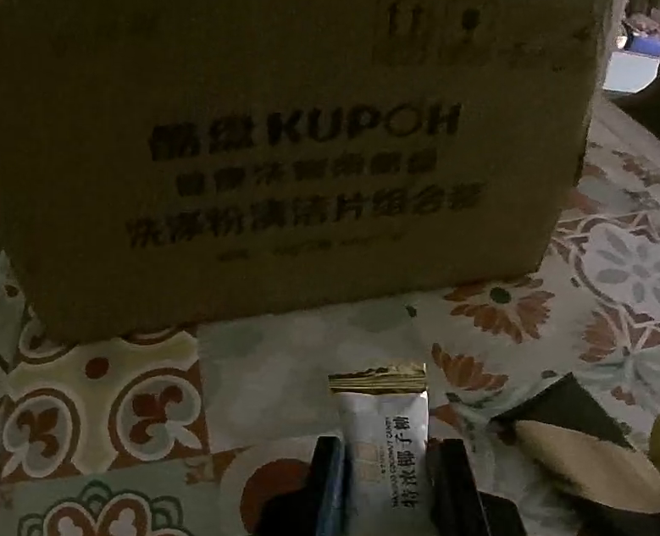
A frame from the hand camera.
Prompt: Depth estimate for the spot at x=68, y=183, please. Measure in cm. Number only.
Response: 15.4

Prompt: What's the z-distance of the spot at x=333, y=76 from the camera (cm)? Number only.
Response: 15.0

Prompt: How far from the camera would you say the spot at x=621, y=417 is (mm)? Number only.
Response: 178

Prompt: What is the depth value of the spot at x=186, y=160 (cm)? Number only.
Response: 16.0

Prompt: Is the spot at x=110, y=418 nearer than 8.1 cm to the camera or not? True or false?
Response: False

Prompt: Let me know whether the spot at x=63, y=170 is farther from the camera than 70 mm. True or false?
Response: True

